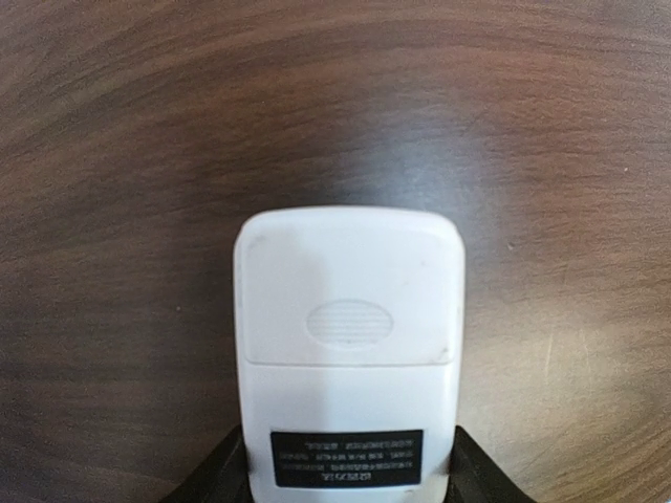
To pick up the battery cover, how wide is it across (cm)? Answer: 3.4 cm
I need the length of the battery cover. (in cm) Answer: 5.1 cm
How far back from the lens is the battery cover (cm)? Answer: 7.5 cm
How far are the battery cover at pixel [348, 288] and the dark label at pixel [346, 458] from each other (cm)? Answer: 4.1 cm
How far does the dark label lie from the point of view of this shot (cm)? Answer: 7.5 cm
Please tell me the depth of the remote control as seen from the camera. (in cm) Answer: 7.5 cm
